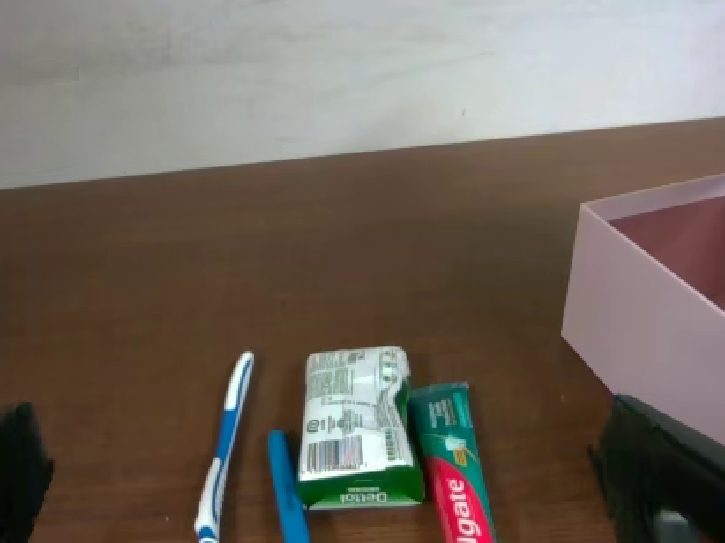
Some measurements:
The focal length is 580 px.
At what distance from the camera does the blue-and-white toothbrush appear in centimeters? A rough figure will do.
Approx. 26 cm
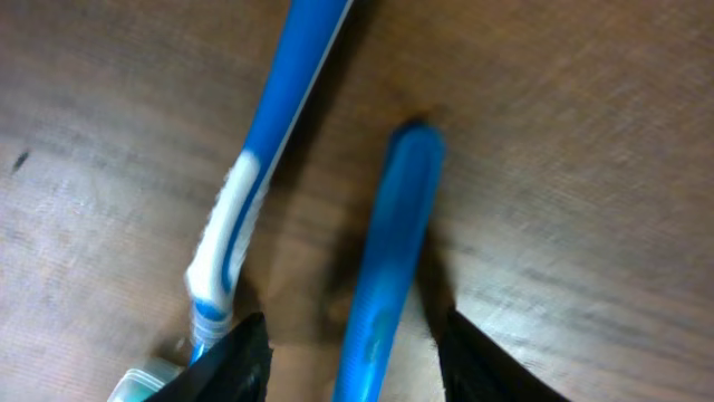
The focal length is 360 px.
At what distance from the camera does the blue-and-white toothbrush located at [214, 290] appear in centimeters? A rough figure will do.
Approx. 8 cm
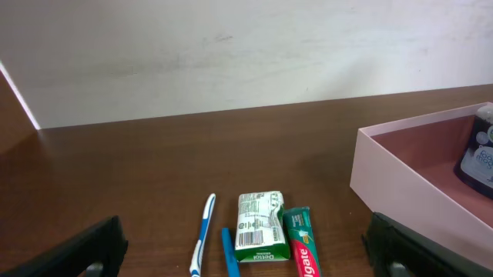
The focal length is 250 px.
At what distance from the camera does the blue-and-white toothbrush appear in centimeters? A rough figure will do.
Approx. 26 cm
